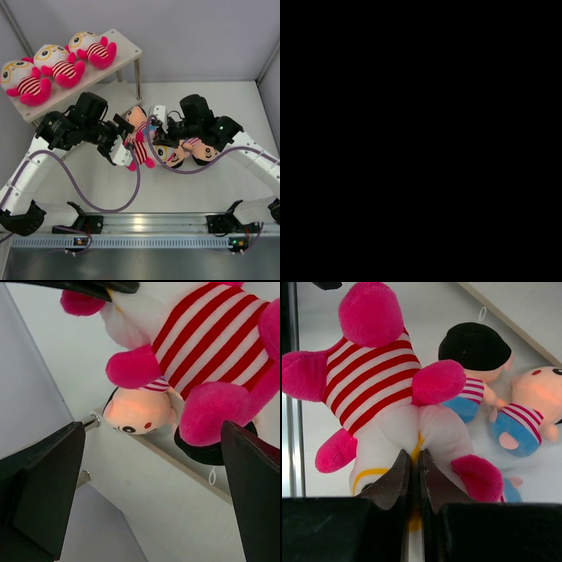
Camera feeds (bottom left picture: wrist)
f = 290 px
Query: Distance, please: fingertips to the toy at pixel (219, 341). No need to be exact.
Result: 7 centimetres
